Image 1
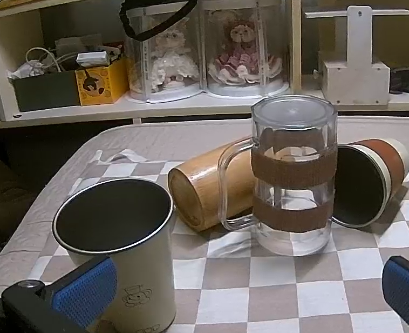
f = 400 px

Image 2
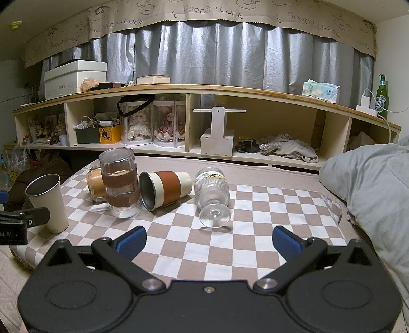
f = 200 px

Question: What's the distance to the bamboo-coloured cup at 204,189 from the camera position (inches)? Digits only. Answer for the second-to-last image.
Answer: 14.6

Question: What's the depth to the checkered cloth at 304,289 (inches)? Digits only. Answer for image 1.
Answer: 12.4

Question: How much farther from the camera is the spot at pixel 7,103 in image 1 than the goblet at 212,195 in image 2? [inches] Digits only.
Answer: 20.7

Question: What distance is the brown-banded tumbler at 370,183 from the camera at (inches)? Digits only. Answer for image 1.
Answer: 14.2

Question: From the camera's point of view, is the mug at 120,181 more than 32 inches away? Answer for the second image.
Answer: no

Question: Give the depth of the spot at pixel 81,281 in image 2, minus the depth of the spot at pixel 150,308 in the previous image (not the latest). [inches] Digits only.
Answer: -8.9

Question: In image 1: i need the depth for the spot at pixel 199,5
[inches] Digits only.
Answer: 33.0

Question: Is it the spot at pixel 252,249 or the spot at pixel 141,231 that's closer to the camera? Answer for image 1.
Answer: spot at pixel 141,231

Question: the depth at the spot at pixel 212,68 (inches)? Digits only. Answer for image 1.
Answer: 34.9

